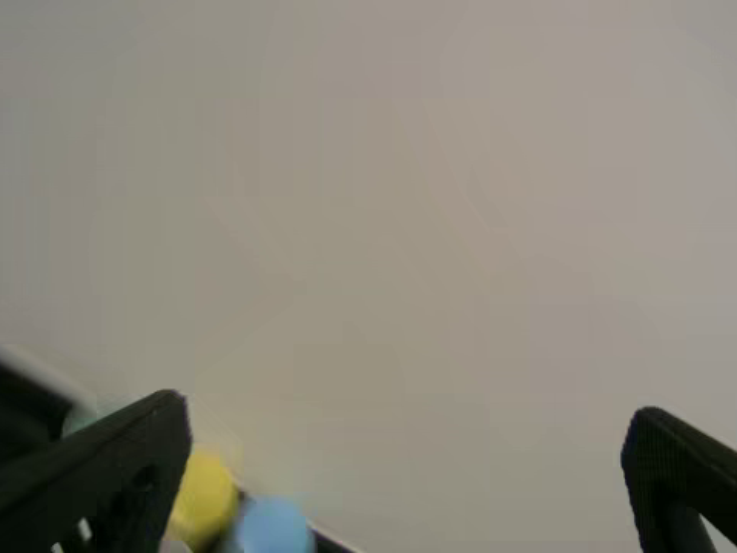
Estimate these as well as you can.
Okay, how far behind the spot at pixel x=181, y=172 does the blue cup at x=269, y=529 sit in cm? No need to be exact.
The gap is 7 centimeters.
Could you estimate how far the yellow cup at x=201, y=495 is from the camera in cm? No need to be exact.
The yellow cup at x=201, y=495 sits about 45 centimeters away.
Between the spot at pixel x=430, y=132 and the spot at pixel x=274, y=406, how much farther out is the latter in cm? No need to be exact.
Approximately 8 centimeters.
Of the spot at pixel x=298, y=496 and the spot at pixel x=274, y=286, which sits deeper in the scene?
The spot at pixel x=298, y=496.
